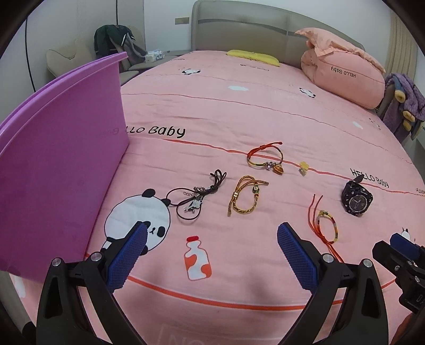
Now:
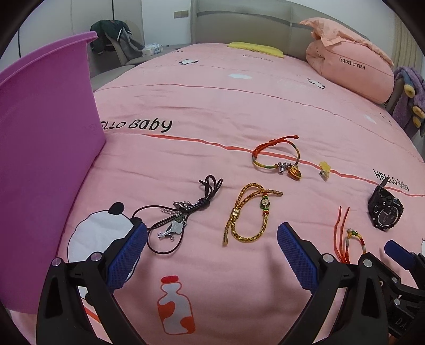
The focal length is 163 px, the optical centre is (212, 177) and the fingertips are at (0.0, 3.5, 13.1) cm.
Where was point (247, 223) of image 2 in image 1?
[244, 202]
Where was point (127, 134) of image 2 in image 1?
[148, 138]
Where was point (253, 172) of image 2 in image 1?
[247, 168]
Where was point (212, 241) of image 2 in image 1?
[220, 213]
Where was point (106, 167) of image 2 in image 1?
[134, 163]
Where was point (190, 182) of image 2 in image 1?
[202, 175]
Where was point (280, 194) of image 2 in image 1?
[267, 183]
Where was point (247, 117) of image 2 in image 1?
[243, 126]
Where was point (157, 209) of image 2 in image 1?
[181, 192]
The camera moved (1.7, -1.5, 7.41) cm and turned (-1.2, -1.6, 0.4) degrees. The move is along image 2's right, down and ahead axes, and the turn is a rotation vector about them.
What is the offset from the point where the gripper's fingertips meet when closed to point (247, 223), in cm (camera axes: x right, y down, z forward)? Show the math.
In image 1: (244, 202)
Lens distortion: too large to triangulate
Depth: about 14.8 cm
Right of the camera: about 3.3 cm
Down from the camera: about 4.4 cm
Offset = (right, down, depth) - fingertips = (3.3, 4.4, 14.8) - (0.0, 3.5, 13.1) = (3.3, 0.9, 1.7) cm
Between the fingers? maybe
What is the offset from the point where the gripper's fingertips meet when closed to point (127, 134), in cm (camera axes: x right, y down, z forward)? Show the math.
In image 1: (148, 138)
Lens distortion: too large to triangulate
Depth: about 23.4 cm
Right of the camera: about -14.0 cm
Down from the camera: about -7.0 cm
Offset = (right, down, depth) - fingertips = (-14.0, -7.0, 23.4) - (0.0, 3.5, 13.1) = (-14.0, -10.5, 10.3) cm
Between the fingers? no
